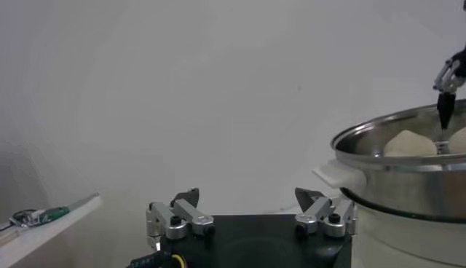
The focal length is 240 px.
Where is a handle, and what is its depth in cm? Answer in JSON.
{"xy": [338, 175], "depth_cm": 32.9}
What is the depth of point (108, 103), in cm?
66.6
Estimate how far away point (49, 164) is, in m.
0.692
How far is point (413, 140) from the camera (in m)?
0.396
